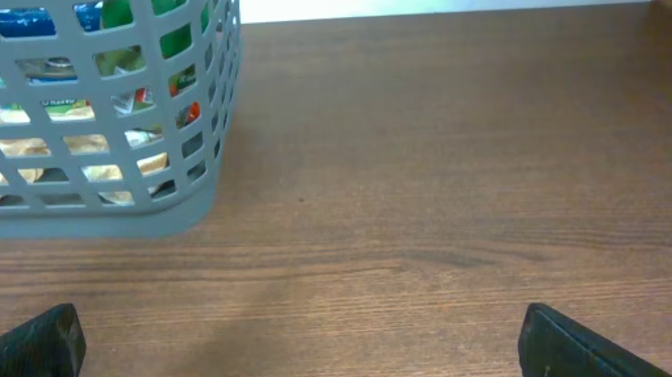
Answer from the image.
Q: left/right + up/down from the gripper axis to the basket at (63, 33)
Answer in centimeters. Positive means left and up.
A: [10.4, 4.9]
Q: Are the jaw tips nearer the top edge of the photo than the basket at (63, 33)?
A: no
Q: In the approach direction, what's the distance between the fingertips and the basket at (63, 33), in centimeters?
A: 11.7
